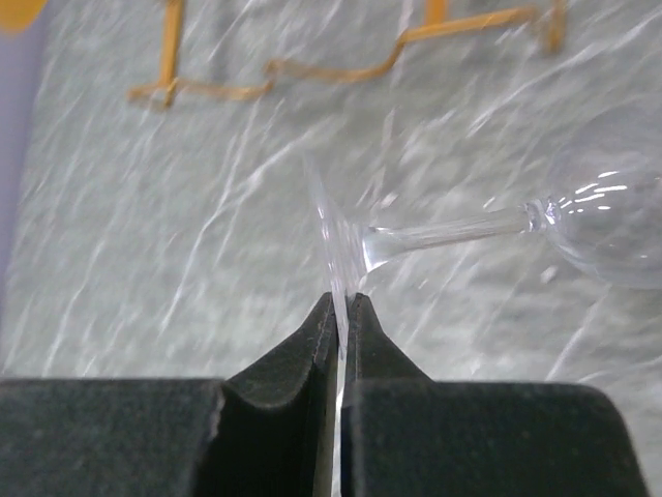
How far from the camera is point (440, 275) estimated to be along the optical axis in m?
0.274

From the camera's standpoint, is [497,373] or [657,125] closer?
[657,125]

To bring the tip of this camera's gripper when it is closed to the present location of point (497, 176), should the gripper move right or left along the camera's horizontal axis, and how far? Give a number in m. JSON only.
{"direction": "right", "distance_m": 0.093}

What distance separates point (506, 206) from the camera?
0.255 meters

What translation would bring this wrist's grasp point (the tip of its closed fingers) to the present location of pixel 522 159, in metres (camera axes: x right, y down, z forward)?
(0.106, -0.069, 0.103)

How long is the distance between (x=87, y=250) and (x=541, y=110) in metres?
0.460

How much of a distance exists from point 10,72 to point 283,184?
0.449 m

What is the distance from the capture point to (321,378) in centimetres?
8.3

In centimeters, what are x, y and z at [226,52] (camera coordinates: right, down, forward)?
(-9.2, -17.2, 40.0)

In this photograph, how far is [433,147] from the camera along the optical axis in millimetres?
283

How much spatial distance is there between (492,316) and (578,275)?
0.170 feet

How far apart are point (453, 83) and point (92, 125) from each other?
1.348ft

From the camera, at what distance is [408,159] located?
0.293m

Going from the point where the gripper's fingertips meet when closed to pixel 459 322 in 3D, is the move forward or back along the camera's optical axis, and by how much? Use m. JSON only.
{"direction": "forward", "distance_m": 0.116}

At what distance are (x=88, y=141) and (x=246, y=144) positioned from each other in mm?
241

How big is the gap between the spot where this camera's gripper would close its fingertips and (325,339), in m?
0.048

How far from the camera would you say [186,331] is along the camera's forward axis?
398 millimetres

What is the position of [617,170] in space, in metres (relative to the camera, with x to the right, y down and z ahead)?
(0.145, -0.040, 0.217)

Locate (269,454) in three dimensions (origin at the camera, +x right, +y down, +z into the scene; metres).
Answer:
(-0.007, 0.022, 0.049)

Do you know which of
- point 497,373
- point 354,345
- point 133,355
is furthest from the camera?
point 133,355

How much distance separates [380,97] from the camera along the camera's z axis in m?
0.308

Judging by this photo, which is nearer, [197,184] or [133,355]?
[197,184]

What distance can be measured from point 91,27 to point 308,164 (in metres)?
0.375

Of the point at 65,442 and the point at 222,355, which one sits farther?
the point at 222,355

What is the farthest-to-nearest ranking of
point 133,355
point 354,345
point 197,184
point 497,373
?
point 133,355 > point 197,184 > point 497,373 > point 354,345

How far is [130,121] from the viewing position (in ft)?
1.539

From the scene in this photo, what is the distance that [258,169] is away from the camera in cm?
36.6
